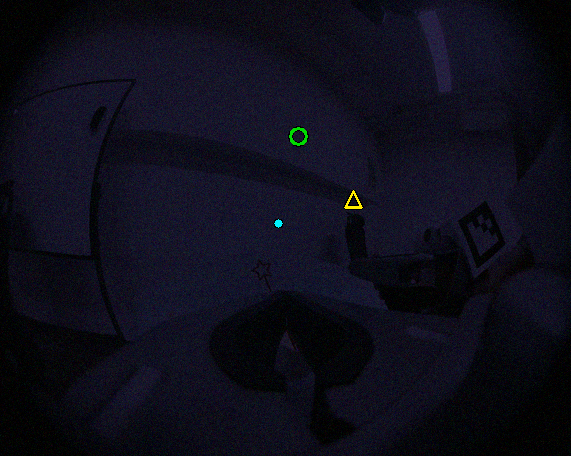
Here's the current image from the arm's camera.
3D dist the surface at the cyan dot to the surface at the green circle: 78.3 cm.
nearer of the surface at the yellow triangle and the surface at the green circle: The surface at the green circle.
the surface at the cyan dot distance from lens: 114.9 cm.
